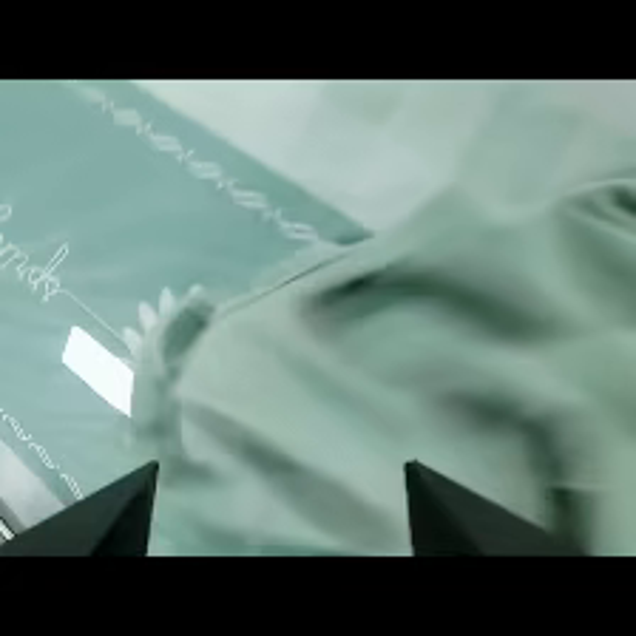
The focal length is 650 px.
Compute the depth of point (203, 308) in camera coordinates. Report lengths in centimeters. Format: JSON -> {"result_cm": 37.8}
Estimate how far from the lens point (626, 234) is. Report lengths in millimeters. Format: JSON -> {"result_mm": 253}
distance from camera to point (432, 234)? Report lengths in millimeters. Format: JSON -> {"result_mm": 292}
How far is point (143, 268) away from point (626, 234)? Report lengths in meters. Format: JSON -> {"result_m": 0.264}
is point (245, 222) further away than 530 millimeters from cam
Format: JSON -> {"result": false}
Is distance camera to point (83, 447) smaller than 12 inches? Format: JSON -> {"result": false}
